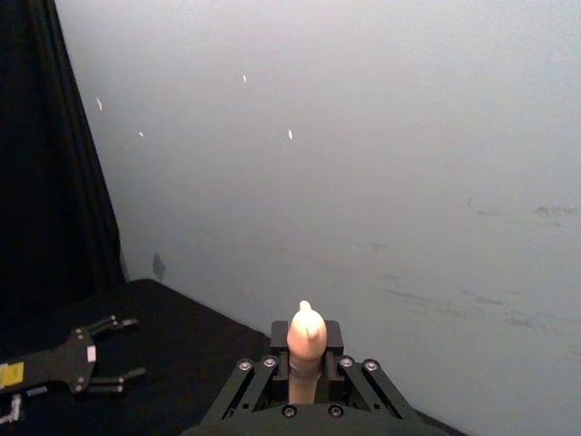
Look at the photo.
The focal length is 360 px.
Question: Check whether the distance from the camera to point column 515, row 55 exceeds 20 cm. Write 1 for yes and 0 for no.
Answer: 1

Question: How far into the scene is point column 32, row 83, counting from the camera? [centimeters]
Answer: 86.5 cm.

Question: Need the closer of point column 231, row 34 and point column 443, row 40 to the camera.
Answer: Point column 443, row 40.

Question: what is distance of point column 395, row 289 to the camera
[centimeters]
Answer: 44.5 cm.

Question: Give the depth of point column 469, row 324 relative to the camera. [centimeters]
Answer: 39.2 cm.

